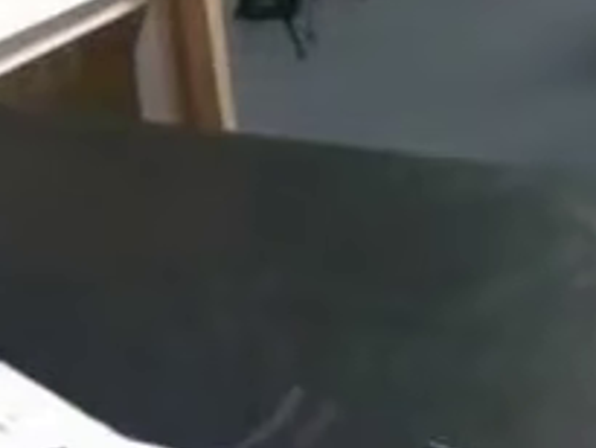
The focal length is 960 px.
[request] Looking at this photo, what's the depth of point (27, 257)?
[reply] It's about 51.1 centimetres away.
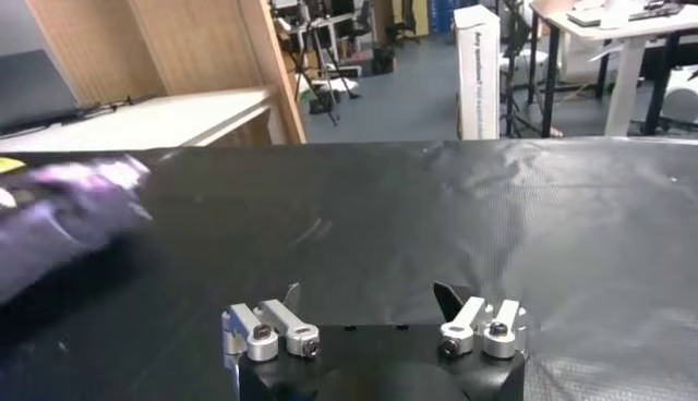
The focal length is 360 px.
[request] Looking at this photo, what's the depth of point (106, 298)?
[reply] It's about 37.7 centimetres away.
